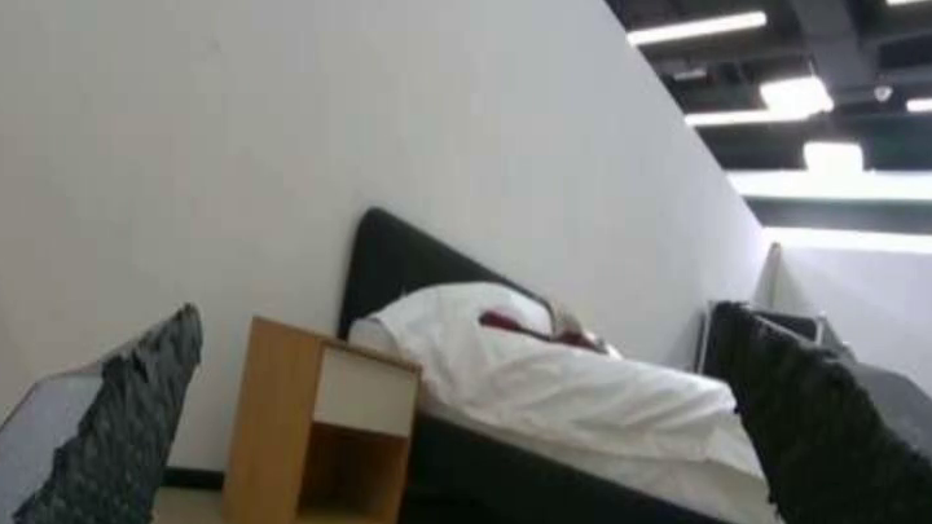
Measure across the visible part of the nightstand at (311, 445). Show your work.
Physical size ≈ 45.9 cm
Edge pixels: (234, 432), (406, 461)
Apparent size = √((406 - 234)² + (461 - 432)²) = 174 px
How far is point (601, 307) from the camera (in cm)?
330.6
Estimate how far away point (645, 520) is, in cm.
133.9
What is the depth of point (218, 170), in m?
1.804
